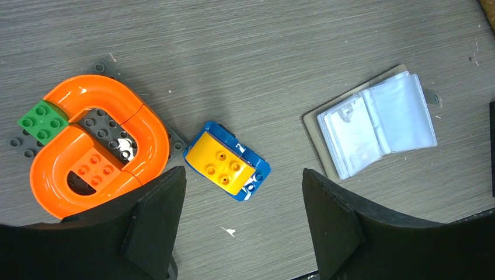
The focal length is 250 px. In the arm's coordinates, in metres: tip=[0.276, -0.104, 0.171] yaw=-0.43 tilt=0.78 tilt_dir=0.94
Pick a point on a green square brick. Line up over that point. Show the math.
Green square brick: at (44, 121)
Where the gripper would land: (225, 150)
Offset right in the image ≈ -0.168 m
Offset up in the image ≈ 0.026 m
Image right, in the arm's axes = (cos(yaw), sin(yaw)) = (cos(-0.43), sin(-0.43)) = (0.909, -0.417)
Image up, in the arm's axes = (-sin(yaw), cos(yaw)) = (0.417, 0.909)
Move = offset right · image right + offset up · image up = -0.168 · (0.909, -0.417) + 0.026 · (0.417, 0.909) = (-0.142, 0.094) m
New position = tip + move = (0.276, -0.104) + (-0.142, 0.094) = (0.134, -0.010) m
Length of the move = √((-0.142)² + 0.094²) = 0.170 m
Lined up to begin with (within 0.02 m)? 0.170 ≥ 0.02, so no
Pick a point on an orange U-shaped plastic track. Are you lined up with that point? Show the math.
Orange U-shaped plastic track: at (75, 154)
Where the gripper would land: (225, 150)
Offset right in the image ≈ -0.144 m
Offset up in the image ≈ -0.007 m
Image right, in the arm's axes = (cos(yaw), sin(yaw)) = (cos(-0.43), sin(-0.43)) = (0.909, -0.417)
Image up, in the arm's axes = (-sin(yaw), cos(yaw)) = (0.417, 0.909)
Move = offset right · image right + offset up · image up = -0.144 · (0.909, -0.417) + (-0.007) · (0.417, 0.909) = (-0.134, 0.054) m
New position = tip + move = (0.276, -0.104) + (-0.134, 0.054) = (0.142, -0.050) m
Length of the move = √((-0.134)² + 0.054²) = 0.144 m
Lined up (within 0.02 m)? 0.144 ≥ 0.02, so no
